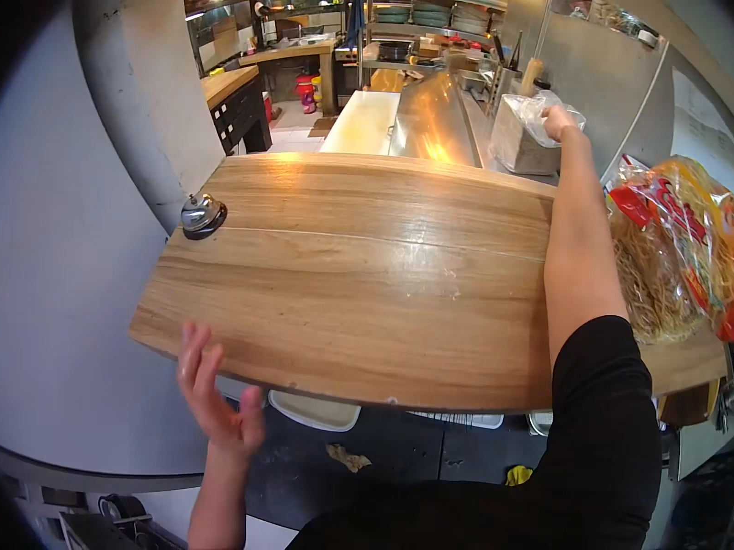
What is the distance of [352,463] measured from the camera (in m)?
0.583

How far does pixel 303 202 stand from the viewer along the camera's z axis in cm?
40.5

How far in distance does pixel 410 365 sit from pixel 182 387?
0.720 feet

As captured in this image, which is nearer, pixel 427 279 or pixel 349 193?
pixel 427 279

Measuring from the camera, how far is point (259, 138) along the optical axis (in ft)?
8.102

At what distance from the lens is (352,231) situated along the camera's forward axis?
37.0 cm

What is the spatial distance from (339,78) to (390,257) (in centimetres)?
317.1

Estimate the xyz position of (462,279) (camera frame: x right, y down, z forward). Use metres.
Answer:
(0.114, 0.005, 0.326)

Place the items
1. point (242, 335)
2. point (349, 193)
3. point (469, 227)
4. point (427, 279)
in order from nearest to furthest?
1. point (242, 335)
2. point (427, 279)
3. point (469, 227)
4. point (349, 193)

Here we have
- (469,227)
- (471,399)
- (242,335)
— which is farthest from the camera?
(469,227)

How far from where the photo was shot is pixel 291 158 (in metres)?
0.470

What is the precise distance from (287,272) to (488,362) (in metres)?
0.258

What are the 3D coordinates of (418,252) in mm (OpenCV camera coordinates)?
(65, -29, 350)

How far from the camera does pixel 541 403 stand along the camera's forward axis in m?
0.238

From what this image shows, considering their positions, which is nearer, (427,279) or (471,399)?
(471,399)

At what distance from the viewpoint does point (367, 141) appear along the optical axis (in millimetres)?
1170

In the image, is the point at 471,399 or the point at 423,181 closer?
the point at 471,399

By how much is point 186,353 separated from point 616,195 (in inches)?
17.00

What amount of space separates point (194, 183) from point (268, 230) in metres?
0.212

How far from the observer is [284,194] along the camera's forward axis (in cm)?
41.9

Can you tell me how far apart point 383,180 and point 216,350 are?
344 millimetres

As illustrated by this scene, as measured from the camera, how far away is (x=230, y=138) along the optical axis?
1.959 meters

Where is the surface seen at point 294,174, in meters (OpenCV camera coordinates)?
(-0.123, -0.169, 0.443)
